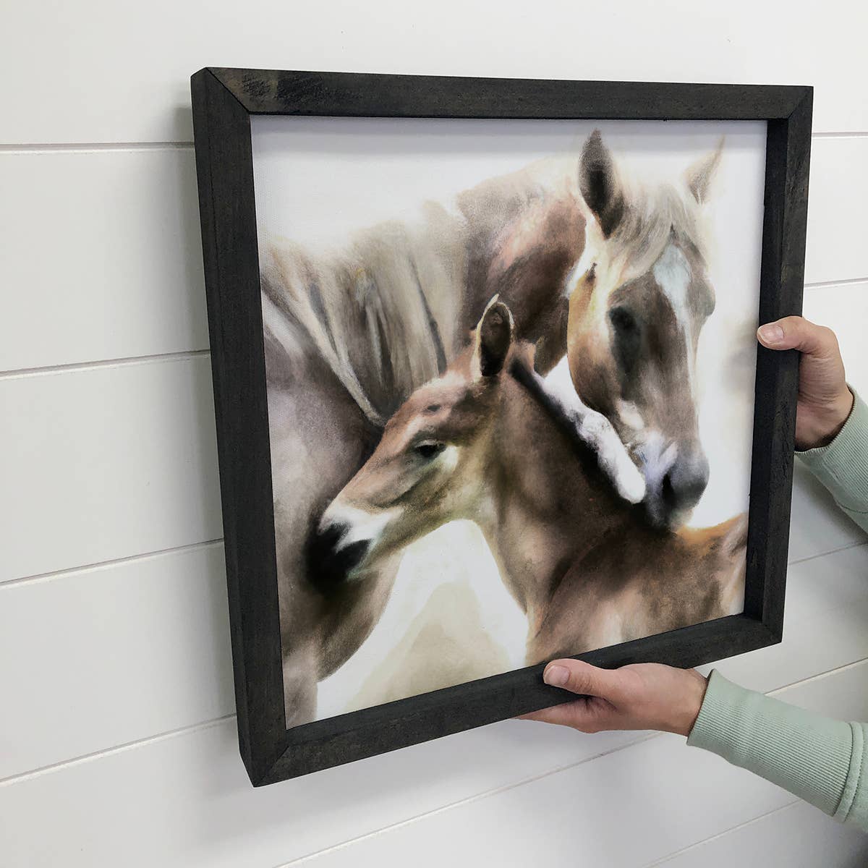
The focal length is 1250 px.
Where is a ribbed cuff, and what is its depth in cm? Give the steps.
Location: (776, 741)
Edge pixels: (703, 704), (847, 777)
Apparent span = √((847 - 703)² + (777 - 704)²) = 161 px
Actual span ≈ 11.4 cm
Depth = focal length · actual span / apparent span = 1250 · 11.4 / 161 = 88.5 cm
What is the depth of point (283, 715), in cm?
75.5
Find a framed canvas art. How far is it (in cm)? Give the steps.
Location: (489, 386)
Edge pixels: (348, 761), (598, 84)
Apparent span = √((598 - 348)² + (761 - 84)²) = 722 px
Actual span ≈ 45.7 cm
Depth = focal length · actual span / apparent span = 1250 · 45.7 / 722 = 79.1 cm
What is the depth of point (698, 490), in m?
0.88
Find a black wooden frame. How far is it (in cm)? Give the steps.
Location: (249, 385)
Edge pixels: (291, 776), (593, 83)
Apparent span = √((593 - 291)² + (776 - 83)²) = 756 px
Actual span ≈ 45.6 cm
Depth = focal length · actual span / apparent span = 1250 · 45.6 / 756 = 75.4 cm
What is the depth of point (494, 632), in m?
0.82
